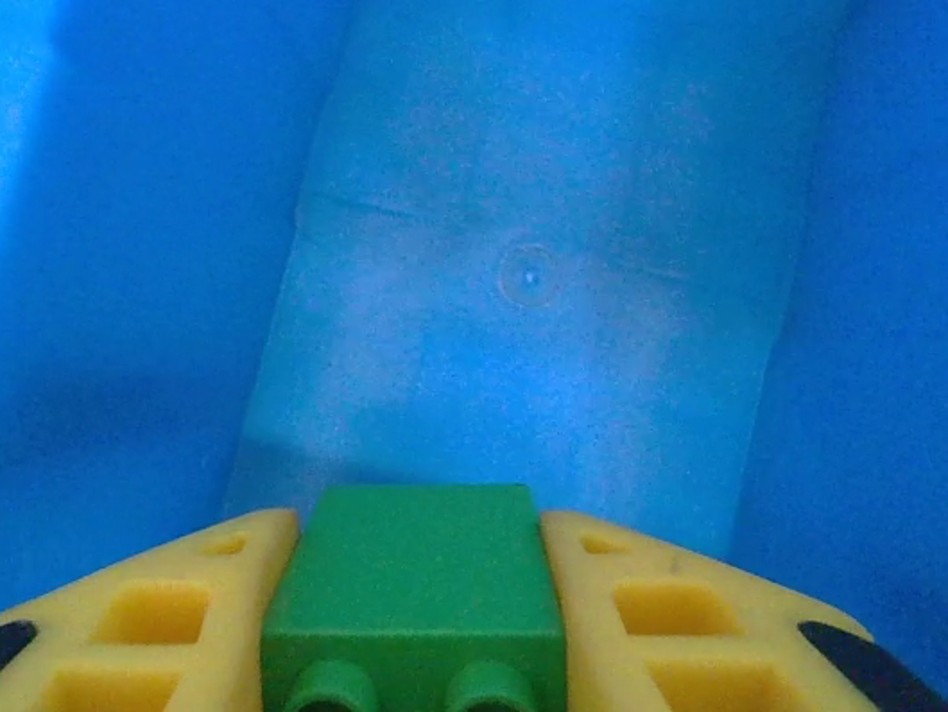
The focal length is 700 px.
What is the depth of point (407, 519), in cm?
8.8
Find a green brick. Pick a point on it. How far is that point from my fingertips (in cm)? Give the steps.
Where the fingertips would meet: at (417, 547), depth ~ 9.3 cm
Green brick: at (411, 560), depth ~ 7.9 cm
Forward = object depth - fingertip depth = 7.9 - 9.3 = -1.4 cm
Right of the fingertips ~ -0.1 cm
Down from the fingertips ~ -0.4 cm
Straight-line distance = sqrt(forward**2 + right**2 + down**2) = sqrt((-1.4)**2 + (-0.1)**2 + (-0.4)**2) = 1.5 cm
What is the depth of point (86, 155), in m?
0.09
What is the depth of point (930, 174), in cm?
12.9
